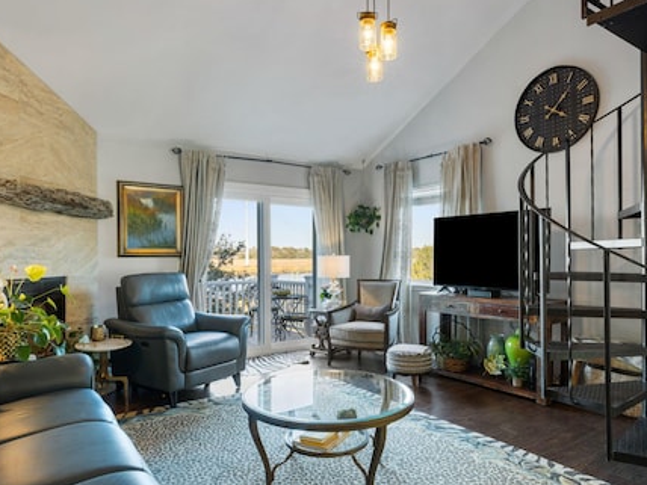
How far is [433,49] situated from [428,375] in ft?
10.6

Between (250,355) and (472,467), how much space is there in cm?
317

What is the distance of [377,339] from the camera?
4.65 metres

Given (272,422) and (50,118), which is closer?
(272,422)

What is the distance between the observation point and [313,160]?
5764mm

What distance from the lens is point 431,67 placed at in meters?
4.76

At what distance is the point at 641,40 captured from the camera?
2.76 m

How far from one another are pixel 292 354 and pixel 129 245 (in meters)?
2.21

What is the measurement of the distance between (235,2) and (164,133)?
5.26 ft

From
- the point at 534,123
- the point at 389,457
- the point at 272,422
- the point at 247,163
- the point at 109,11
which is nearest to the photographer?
the point at 272,422

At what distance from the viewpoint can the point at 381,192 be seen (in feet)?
19.1

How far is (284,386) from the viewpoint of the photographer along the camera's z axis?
2662 mm

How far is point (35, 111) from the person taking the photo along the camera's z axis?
146 inches

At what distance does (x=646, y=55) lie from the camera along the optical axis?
288 cm

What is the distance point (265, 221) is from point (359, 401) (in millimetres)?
3383

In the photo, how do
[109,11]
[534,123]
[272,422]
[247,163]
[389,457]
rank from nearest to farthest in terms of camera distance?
[272,422] < [389,457] < [109,11] < [534,123] < [247,163]

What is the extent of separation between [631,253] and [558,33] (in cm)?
201

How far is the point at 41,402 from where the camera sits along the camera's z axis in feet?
7.12

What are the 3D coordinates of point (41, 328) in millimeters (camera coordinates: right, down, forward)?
(-1706, 523, 2721)

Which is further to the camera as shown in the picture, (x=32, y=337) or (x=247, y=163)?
(x=247, y=163)

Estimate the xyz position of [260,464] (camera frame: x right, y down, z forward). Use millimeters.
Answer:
(-351, 1244, 2504)

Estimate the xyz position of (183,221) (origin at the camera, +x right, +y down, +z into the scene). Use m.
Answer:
(-1.48, -0.22, 4.80)

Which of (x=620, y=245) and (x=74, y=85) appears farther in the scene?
(x=74, y=85)
